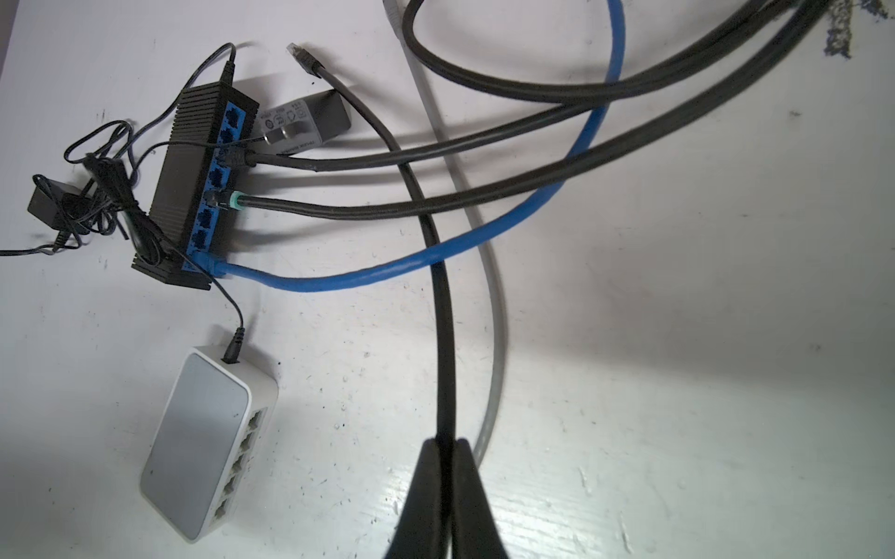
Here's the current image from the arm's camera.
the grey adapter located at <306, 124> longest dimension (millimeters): 73
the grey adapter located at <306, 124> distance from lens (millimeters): 207
